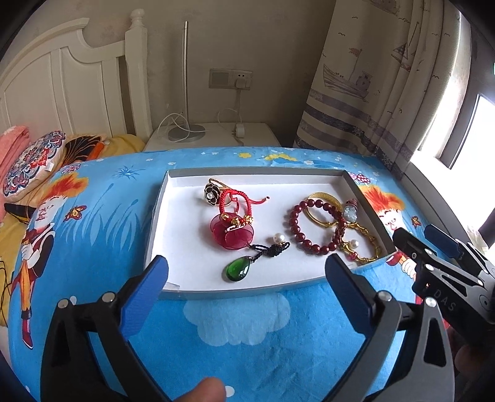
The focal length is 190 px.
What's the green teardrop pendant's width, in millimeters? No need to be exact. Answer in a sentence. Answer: The physical width of the green teardrop pendant comes out to 27 millimetres.
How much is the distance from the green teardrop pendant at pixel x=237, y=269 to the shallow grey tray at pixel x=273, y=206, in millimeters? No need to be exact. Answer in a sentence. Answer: The distance from the green teardrop pendant to the shallow grey tray is 108 millimetres.
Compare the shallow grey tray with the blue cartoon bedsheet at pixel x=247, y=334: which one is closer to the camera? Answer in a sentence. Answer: Checking the shallow grey tray against the blue cartoon bedsheet, the one with less depth is the blue cartoon bedsheet.
